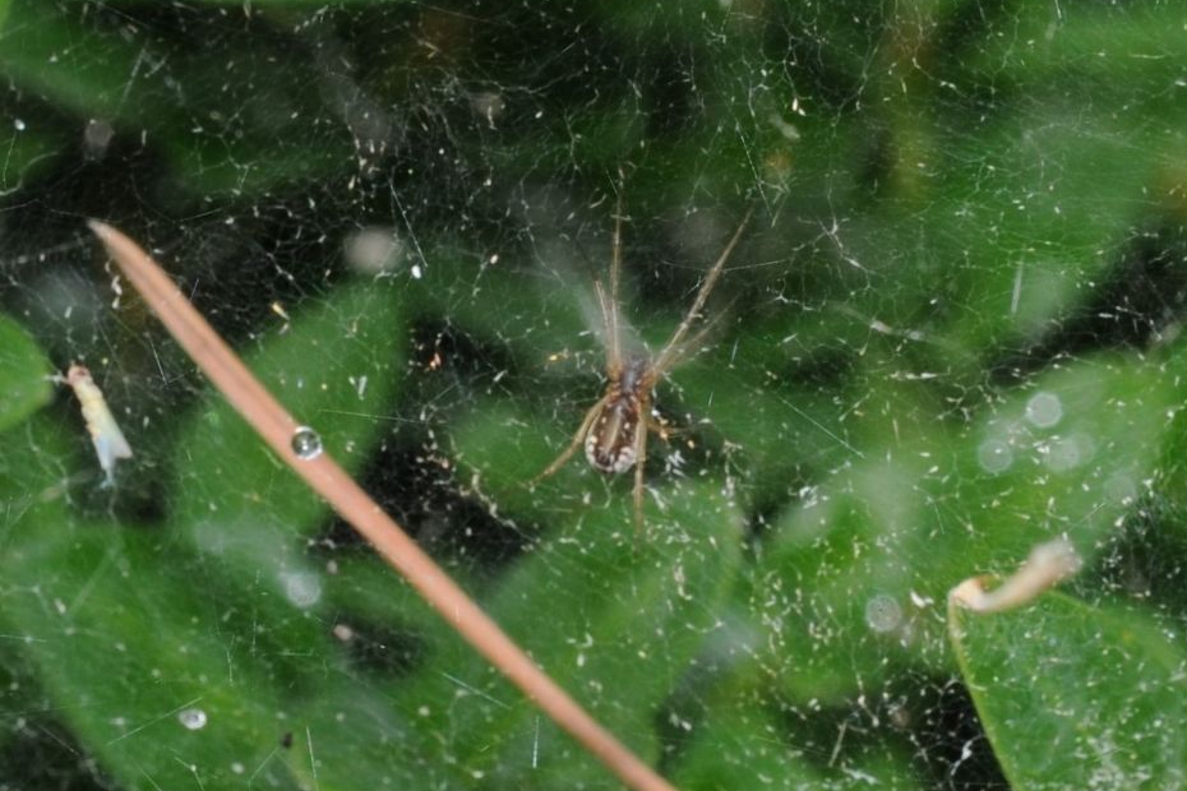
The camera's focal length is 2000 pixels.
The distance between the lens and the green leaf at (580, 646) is 10.4 centimetres.
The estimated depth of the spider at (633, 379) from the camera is 10.6 centimetres.
